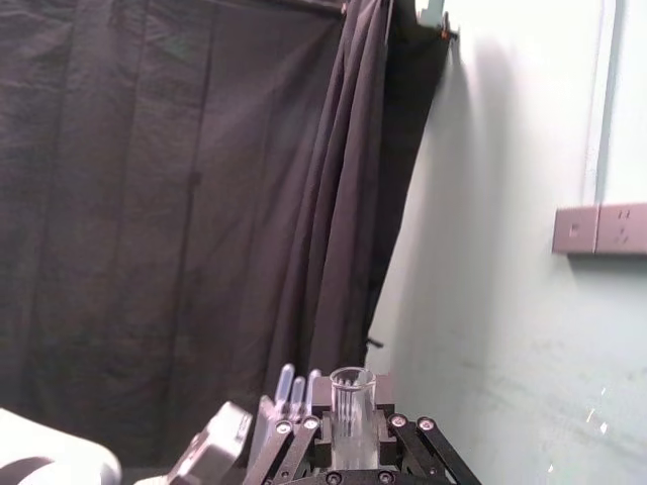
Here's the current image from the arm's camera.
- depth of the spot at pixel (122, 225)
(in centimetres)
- 113.0 cm.
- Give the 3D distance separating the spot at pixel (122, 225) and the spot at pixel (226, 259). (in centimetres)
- 30.7 cm.
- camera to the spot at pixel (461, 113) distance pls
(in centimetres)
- 120.0 cm.
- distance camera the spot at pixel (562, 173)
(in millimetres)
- 836 mm.
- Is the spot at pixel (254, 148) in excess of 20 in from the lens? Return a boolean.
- True
